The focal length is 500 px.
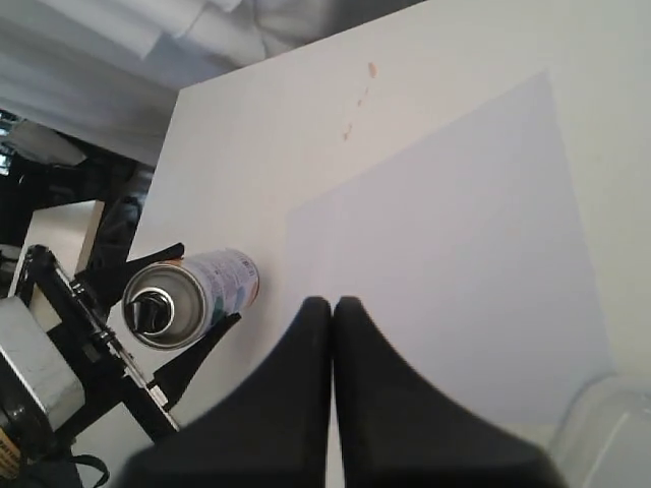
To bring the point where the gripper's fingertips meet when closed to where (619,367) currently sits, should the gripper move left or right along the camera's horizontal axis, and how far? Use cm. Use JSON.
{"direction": "right", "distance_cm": 13.1}

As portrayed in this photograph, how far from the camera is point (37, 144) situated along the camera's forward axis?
3873 mm

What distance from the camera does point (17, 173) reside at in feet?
12.101

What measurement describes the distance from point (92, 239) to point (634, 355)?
1355mm

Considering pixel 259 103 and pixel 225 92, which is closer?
pixel 259 103

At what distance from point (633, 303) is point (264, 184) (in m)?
0.369

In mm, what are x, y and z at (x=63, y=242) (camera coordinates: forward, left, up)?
(1524, 785, -59)

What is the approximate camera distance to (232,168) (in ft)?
1.970

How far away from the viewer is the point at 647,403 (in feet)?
0.714

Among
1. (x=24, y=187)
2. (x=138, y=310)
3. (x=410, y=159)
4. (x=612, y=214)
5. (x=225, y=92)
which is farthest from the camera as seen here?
(x=24, y=187)

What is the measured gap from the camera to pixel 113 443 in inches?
24.28

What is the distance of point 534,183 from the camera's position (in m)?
0.289

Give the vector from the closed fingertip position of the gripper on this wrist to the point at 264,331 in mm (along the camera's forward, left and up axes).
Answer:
(342, 56, -67)

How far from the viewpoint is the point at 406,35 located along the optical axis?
41.4 cm

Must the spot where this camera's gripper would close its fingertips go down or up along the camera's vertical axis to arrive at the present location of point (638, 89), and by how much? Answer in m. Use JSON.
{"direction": "up", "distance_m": 0.102}

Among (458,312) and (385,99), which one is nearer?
(458,312)

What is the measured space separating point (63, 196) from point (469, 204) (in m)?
3.919

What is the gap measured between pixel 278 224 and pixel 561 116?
27.8 cm

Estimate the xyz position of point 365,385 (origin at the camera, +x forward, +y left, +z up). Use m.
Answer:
(0.076, -0.006, -0.025)

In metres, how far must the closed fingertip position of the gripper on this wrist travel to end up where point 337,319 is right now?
0.023

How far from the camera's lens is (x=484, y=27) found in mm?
350

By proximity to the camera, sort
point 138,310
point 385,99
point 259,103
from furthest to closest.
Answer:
point 259,103, point 385,99, point 138,310

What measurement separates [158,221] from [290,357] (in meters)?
0.704

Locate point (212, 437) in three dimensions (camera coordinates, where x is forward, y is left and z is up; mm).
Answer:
(60, 13, -26)

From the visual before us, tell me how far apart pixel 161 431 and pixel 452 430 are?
0.311 metres

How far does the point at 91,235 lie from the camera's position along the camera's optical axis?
1.347 metres

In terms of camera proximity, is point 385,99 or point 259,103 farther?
point 259,103
